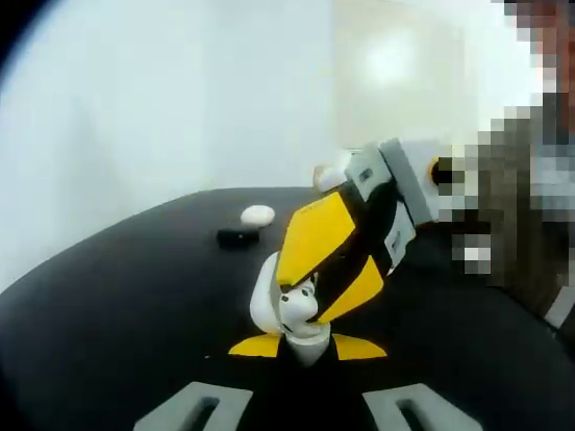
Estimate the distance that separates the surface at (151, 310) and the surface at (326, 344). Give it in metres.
It comes to 0.139 m.

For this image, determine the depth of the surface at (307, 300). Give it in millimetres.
That's 82 mm.

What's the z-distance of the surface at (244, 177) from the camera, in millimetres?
Close to 830 mm.

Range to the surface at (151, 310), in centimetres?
It's 14.0 cm away.

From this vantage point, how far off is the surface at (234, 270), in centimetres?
It's roughly 20.9 cm from the lens.

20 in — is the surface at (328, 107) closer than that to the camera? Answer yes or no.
no

